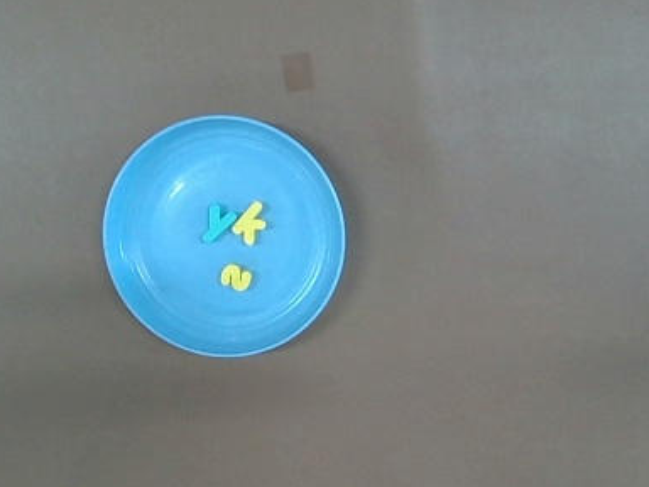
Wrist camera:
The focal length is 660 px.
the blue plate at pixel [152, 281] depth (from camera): 55cm
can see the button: No
